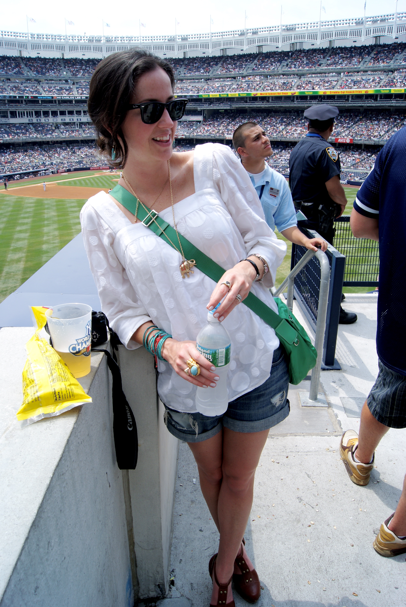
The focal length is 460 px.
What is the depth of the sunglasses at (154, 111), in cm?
106.3
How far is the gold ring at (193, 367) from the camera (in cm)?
92.5
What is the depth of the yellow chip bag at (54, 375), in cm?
103.9
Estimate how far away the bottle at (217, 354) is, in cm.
96.5
